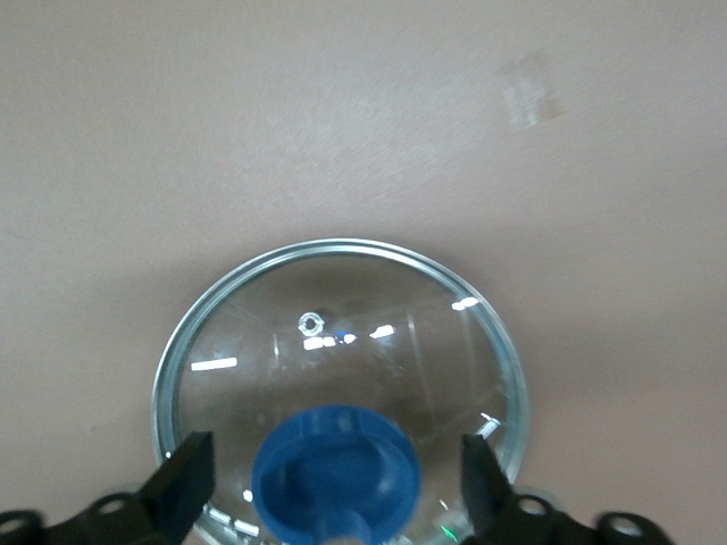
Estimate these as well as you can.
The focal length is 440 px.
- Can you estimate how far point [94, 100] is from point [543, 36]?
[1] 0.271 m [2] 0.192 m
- 2
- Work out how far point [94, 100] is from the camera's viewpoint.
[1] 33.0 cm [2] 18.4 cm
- 2
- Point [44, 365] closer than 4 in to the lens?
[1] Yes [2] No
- 2
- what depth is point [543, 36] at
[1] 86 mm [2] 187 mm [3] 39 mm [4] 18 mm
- 2
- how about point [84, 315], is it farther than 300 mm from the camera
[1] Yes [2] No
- 2
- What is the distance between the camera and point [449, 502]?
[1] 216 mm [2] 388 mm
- 1
